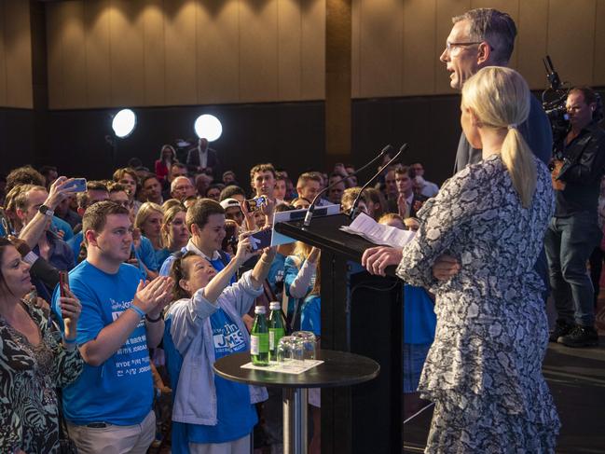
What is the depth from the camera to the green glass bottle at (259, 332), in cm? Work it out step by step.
Edge pixels: (259, 305), (259, 365)
Real size parallel to the image plane ≈ 18.1 cm
Apparent size = 365 - 305 = 60 px
Focal length ≈ 770 px
Distance from the camera = focal length × real size / apparent size = 770 × 18.1 / 60 = 232.3 cm
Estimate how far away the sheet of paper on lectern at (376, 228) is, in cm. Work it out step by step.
Edge pixels: (340, 228), (414, 235)
Real size parallel to the image plane ≈ 23.0 cm
Apparent size = √((414 - 340)² + (235 - 228)²) = 74 px
Distance from the camera = focal length × real size / apparent size = 770 × 23.0 / 74 = 239.3 cm
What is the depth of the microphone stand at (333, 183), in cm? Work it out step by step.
Edge pixels: (303, 222), (389, 144)
Real size parallel to the image plane ≈ 37.5 cm
Apparent size = √((389 - 303)² + (222 - 144)²) = 116 px
Distance from the camera = focal length × real size / apparent size = 770 × 37.5 / 116 = 248.9 cm
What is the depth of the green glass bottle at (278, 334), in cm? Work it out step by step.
Edge pixels: (276, 301), (276, 359)
Real size parallel to the image plane ≈ 18.4 cm
Apparent size = 359 - 301 = 58 px
Distance from the camera = focal length × real size / apparent size = 770 × 18.4 / 58 = 244.3 cm
